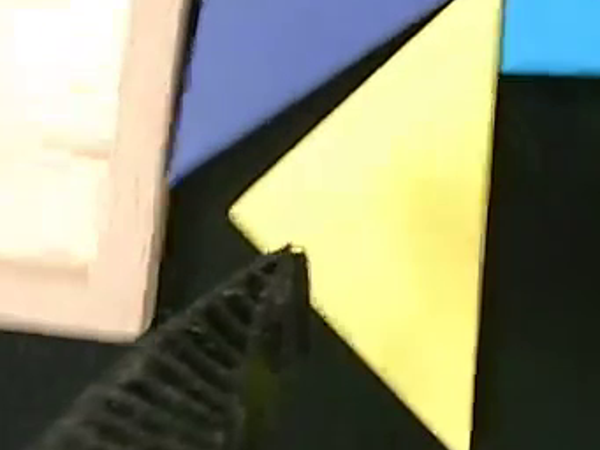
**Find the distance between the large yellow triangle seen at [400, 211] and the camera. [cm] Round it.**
Approximately 16 centimeters.

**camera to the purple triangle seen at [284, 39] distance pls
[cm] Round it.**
Close to 15 centimeters.

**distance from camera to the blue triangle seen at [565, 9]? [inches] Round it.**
About 6 inches.

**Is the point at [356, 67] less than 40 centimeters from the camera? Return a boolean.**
True

